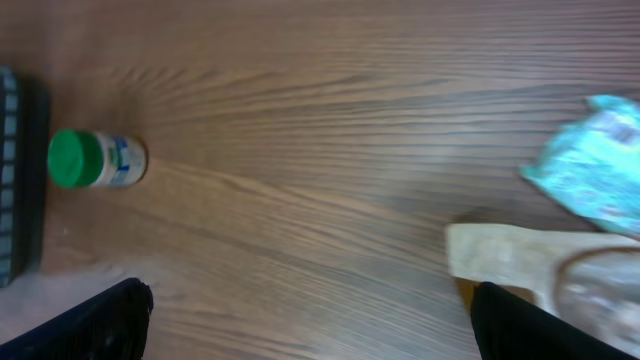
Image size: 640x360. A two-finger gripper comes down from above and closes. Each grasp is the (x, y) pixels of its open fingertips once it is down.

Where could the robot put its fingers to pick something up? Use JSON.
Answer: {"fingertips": [[92, 123], [92, 194]]}

